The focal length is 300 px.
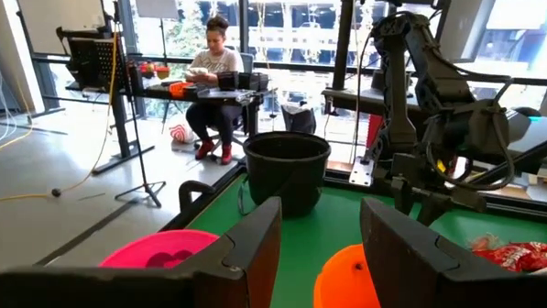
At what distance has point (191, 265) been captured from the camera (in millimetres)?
61

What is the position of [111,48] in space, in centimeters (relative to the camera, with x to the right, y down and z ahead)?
(-110.1, -72.0, 206.0)

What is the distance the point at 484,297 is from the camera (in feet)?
0.14

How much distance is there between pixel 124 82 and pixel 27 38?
2.48 meters

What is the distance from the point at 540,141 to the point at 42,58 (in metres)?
4.75

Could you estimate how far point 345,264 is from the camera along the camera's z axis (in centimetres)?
30.4

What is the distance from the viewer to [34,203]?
7.248ft

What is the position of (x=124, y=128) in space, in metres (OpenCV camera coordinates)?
(-1.372, -0.231, 2.776)

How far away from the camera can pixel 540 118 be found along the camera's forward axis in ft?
3.57

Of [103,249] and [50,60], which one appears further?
[50,60]

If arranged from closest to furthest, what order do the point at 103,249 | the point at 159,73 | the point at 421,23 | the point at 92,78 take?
the point at 421,23
the point at 103,249
the point at 92,78
the point at 159,73

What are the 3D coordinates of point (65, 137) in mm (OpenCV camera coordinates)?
(-2380, -183, 3463)

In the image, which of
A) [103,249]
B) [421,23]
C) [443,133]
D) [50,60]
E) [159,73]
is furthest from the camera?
[50,60]

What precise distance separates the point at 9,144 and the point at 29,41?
4.255ft

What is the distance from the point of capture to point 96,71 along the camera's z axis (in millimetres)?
2188

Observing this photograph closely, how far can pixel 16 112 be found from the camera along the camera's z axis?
3.96 metres

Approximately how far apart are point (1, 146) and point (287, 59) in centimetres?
317.1

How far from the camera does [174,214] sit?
2108 mm

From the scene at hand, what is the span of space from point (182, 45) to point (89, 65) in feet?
4.74

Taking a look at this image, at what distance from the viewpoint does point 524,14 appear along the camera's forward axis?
251.3cm

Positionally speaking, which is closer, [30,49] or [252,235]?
[252,235]

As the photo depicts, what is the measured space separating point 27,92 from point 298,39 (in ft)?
11.29

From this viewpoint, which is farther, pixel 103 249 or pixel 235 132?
pixel 235 132
